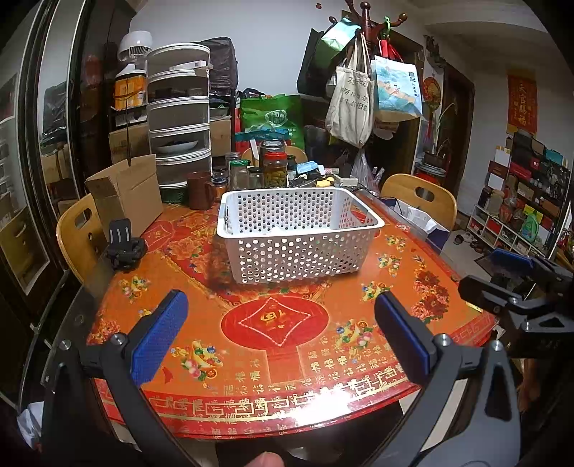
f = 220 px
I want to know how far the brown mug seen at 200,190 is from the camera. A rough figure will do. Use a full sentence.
Relative to the camera, the brown mug seen at 200,190 sits at a depth of 29 inches.
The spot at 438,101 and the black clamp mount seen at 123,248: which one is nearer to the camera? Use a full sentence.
Between the spot at 438,101 and the black clamp mount seen at 123,248, the lens is nearest to the black clamp mount seen at 123,248.
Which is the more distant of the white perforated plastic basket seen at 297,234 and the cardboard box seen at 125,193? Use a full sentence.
For the white perforated plastic basket seen at 297,234 versus the cardboard box seen at 125,193, the deeper object is the cardboard box.
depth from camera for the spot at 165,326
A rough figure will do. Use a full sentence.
The spot at 165,326 appears at a camera distance of 3 inches.
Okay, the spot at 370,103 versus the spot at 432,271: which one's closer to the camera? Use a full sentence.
For the spot at 370,103 versus the spot at 432,271, closer to the camera is the spot at 432,271.
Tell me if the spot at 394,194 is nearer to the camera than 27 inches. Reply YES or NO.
NO
